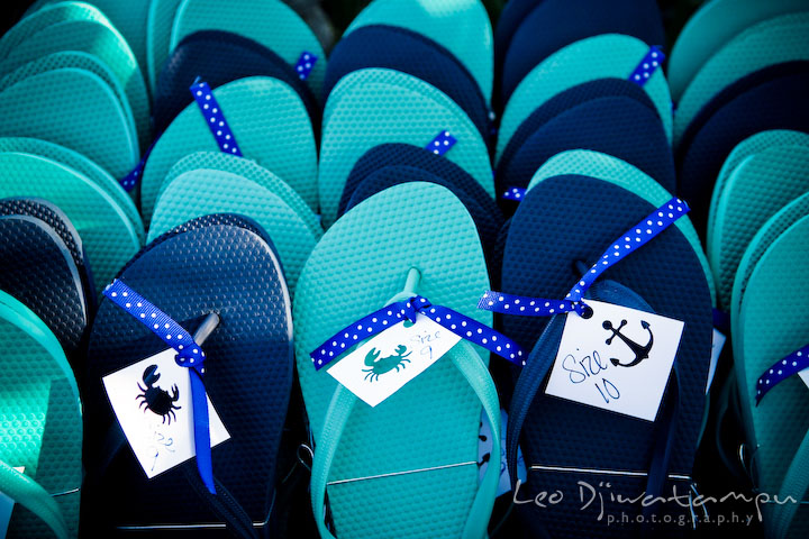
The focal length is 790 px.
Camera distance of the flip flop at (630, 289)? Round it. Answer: Its depth is about 39 cm.
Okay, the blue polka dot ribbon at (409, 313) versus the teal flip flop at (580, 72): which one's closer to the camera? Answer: The blue polka dot ribbon is the nearer one.
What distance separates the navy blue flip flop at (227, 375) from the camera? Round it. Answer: I'd say 39 cm.
